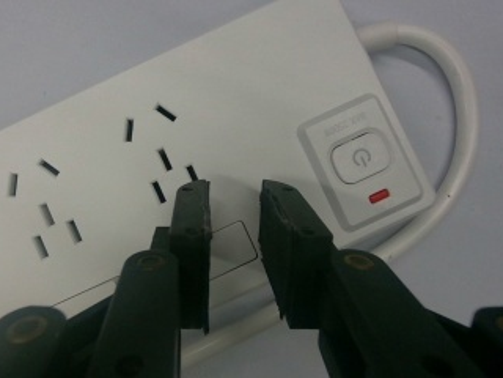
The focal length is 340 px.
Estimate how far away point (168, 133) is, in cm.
11.4
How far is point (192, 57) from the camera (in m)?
0.115
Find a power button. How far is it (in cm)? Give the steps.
Pixel: (360, 156)
Endpoints: (335, 170), (386, 145)
Apparent span = √((386 - 335)² + (170 - 145)²) = 57 px
Actual span ≈ 1.8 cm
Distance from the camera = focal length · actual span / apparent span = 340 · 1.8 / 57 = 10.7 cm
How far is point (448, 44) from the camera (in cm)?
12.6
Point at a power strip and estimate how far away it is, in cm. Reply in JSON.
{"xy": [11, 227], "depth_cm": 11.6}
